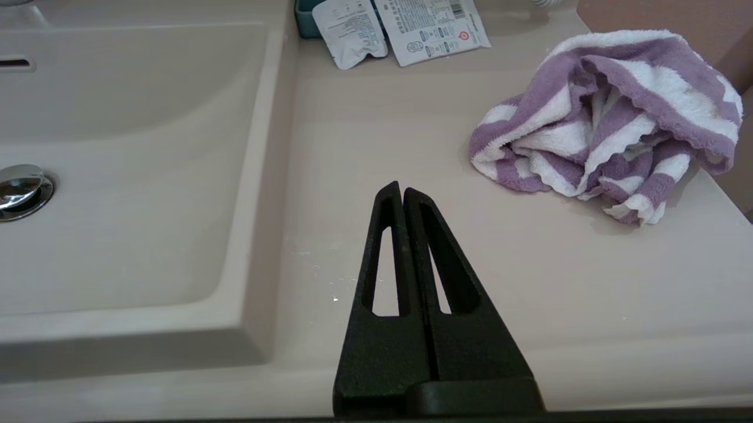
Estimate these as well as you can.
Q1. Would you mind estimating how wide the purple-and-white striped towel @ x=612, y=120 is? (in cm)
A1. 15.1 cm

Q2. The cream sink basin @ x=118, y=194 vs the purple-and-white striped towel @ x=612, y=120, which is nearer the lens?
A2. The purple-and-white striped towel

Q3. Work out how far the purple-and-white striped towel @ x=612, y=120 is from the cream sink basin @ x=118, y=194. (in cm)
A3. 46.8 cm

